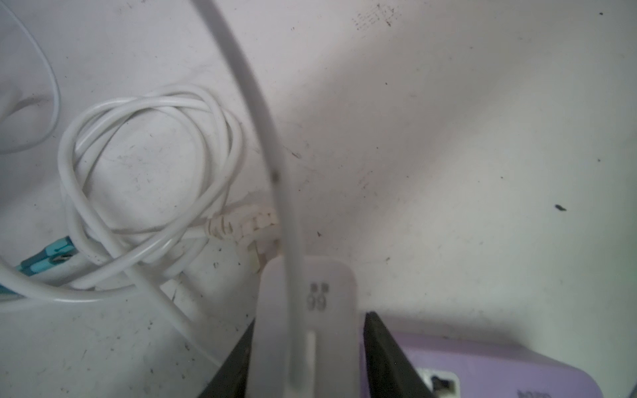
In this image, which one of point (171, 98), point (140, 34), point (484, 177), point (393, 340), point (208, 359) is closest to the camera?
point (393, 340)

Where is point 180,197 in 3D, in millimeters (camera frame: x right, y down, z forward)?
(-99, 2, 162)

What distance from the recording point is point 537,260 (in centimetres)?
14.1

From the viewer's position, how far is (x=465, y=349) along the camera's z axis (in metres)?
0.113

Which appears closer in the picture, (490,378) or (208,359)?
(490,378)

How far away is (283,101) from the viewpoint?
0.184 metres

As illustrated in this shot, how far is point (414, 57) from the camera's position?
0.193 meters

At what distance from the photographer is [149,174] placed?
0.553ft

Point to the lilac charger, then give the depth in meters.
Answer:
[500,365], 0.101 meters

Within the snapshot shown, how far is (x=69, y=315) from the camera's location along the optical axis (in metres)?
0.142

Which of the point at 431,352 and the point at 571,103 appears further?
the point at 571,103

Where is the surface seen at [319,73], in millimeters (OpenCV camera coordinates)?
(2, -97, 192)

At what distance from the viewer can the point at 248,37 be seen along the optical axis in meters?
0.207

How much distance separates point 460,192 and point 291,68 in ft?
0.536

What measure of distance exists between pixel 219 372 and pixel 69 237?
17.3 cm

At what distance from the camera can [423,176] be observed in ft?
0.528

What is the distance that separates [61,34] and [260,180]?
25.1 cm

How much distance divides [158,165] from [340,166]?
0.455ft
